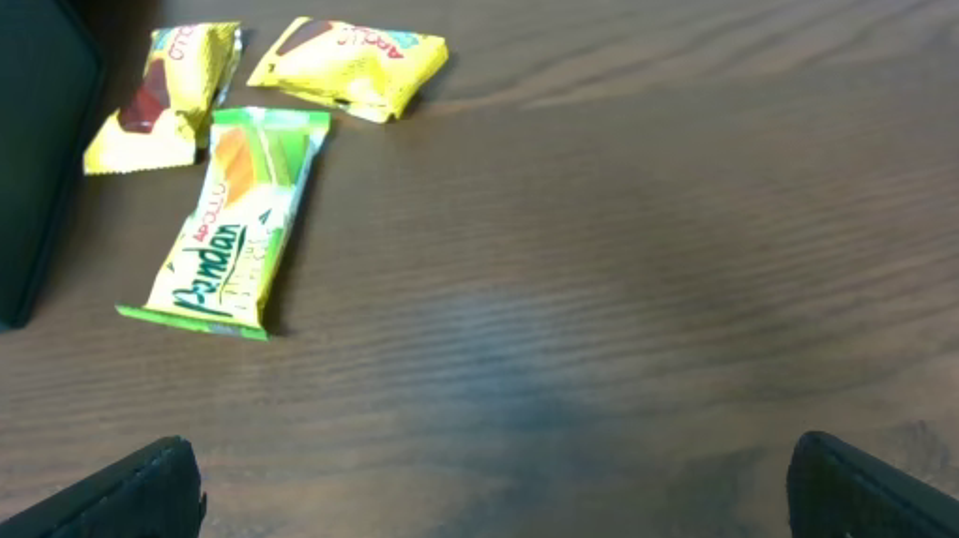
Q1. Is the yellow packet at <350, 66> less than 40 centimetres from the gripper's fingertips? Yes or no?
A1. yes

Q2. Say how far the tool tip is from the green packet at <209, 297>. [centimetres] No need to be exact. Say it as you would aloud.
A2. seventeen centimetres

